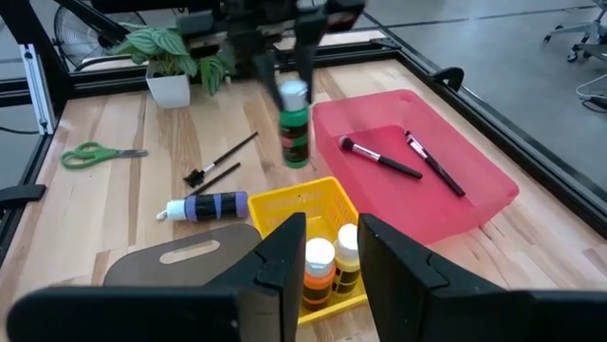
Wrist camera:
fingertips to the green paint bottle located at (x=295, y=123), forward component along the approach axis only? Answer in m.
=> approx. 0.218 m
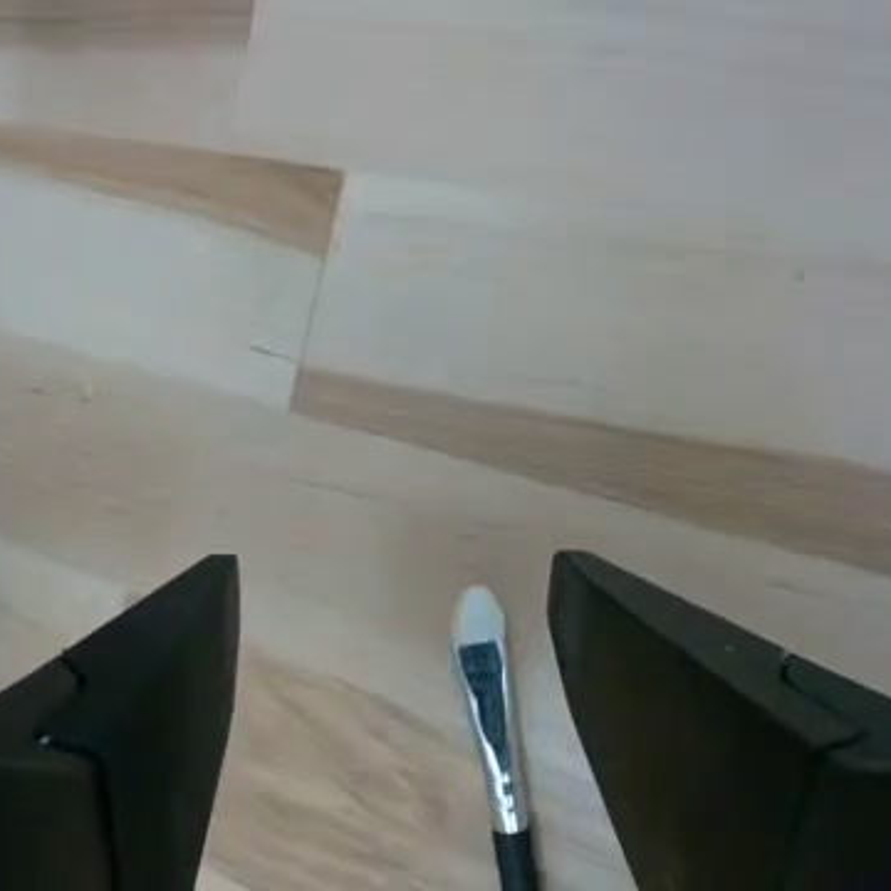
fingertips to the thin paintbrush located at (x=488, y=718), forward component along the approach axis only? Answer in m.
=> approx. 0.013 m
